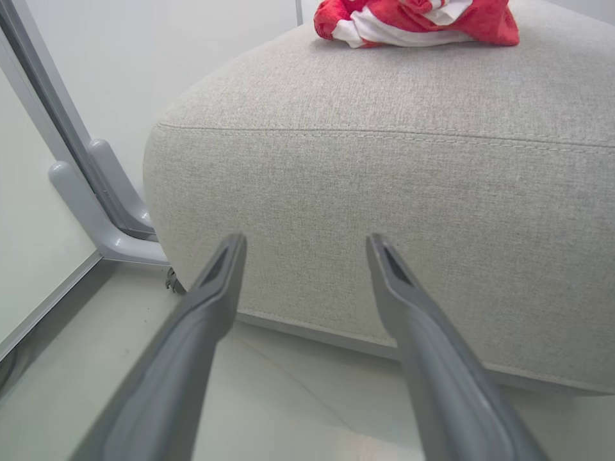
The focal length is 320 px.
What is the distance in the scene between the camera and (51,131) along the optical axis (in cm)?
45.6

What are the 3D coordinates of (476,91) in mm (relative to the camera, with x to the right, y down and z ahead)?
(121, -99, 213)

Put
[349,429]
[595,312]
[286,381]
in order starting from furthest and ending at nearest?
[286,381] > [349,429] > [595,312]

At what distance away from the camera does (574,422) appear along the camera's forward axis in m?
0.333

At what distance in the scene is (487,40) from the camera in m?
0.249

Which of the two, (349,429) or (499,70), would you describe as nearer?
(499,70)

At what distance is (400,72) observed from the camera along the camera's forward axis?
24.4cm

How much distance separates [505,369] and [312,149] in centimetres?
26.7

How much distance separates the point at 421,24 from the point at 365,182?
159 millimetres

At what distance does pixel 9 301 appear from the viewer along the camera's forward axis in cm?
43.0

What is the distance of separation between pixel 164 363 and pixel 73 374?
54.5 centimetres

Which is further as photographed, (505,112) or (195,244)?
(195,244)

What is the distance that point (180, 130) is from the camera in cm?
28.4

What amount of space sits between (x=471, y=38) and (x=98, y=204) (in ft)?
1.963

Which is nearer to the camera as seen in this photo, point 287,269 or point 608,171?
point 608,171

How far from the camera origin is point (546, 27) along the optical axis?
27.6cm

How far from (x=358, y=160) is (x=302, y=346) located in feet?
1.069

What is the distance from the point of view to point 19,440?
0.397 metres

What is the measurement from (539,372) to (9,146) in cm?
66.6

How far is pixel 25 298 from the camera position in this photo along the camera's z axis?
0.451 meters

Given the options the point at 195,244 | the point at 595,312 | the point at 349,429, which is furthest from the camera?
the point at 349,429

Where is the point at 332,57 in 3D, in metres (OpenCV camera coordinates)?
(0.024, -0.164, 0.288)

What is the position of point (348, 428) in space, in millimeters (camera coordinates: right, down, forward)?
(50, 238, 376)
